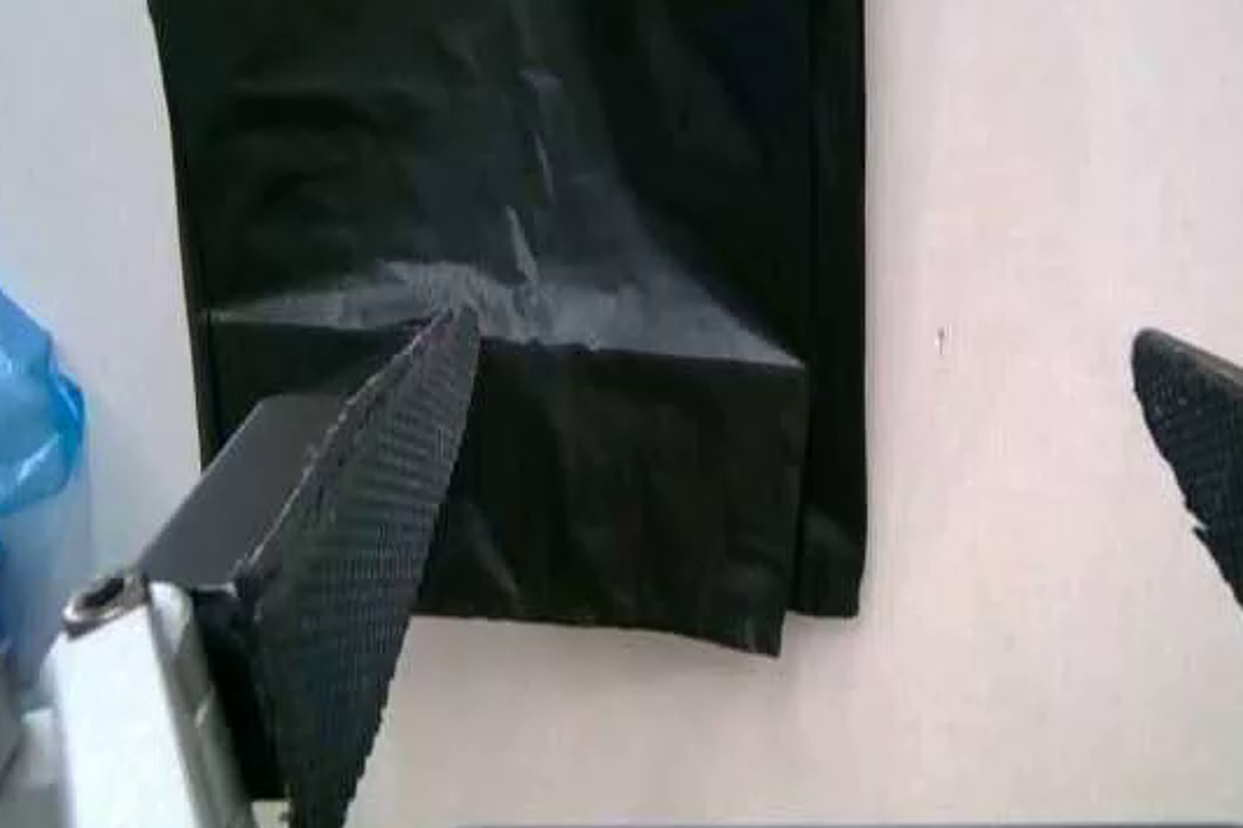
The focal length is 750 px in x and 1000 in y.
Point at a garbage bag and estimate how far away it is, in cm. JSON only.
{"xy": [511, 24], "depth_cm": 36.8}
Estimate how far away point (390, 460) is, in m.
0.084
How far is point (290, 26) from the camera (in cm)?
36.4
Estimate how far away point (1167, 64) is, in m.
0.342
